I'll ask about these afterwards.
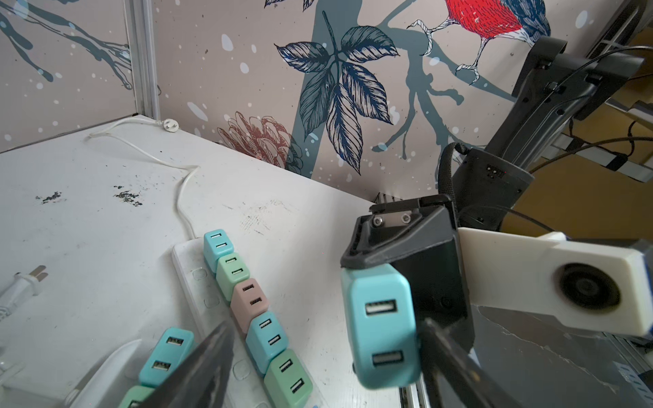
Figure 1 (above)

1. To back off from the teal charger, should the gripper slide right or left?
right
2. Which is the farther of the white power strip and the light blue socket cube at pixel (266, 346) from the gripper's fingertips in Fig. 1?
white power strip
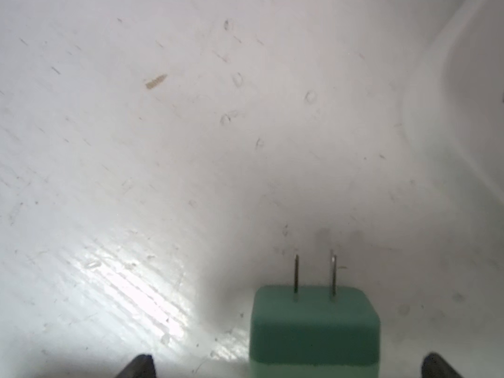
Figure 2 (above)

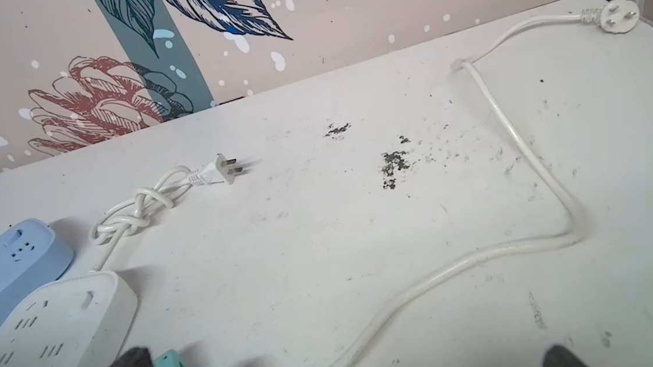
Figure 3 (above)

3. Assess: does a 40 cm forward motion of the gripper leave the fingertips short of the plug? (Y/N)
N
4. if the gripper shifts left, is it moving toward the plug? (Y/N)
Y
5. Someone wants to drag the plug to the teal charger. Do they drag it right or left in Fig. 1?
left
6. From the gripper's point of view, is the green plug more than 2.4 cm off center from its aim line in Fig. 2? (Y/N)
N
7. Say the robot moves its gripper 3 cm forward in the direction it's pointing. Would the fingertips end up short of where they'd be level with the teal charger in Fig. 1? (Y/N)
Y
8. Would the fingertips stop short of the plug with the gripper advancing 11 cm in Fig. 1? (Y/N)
N
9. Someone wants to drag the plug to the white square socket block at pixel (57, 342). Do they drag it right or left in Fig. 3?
left
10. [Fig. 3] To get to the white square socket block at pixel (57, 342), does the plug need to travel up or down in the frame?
down
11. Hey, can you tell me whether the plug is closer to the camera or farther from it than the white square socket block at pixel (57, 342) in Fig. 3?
farther
